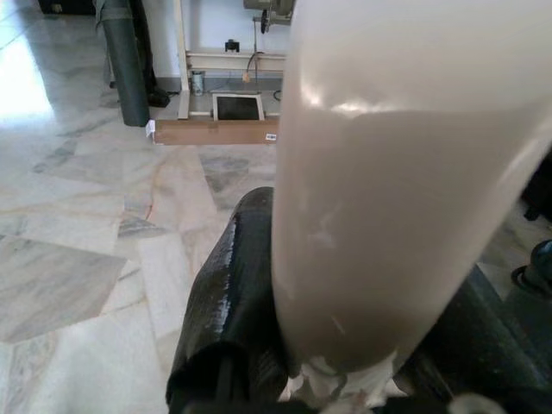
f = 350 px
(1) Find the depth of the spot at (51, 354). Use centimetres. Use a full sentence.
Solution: The spot at (51, 354) appears at a camera distance of 81.6 cm.
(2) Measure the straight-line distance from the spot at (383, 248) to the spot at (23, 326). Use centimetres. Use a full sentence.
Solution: Taking depth into account, the spot at (383, 248) and the spot at (23, 326) are 106.7 cm apart.
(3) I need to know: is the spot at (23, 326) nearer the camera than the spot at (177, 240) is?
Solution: Yes.
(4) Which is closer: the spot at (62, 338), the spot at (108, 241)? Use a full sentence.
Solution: Of the spot at (62, 338) and the spot at (108, 241), nearest the camera position is the spot at (62, 338).
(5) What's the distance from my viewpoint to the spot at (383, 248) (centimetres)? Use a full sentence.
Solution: Seen from the camera, the spot at (383, 248) lies at a depth of 5.8 cm.
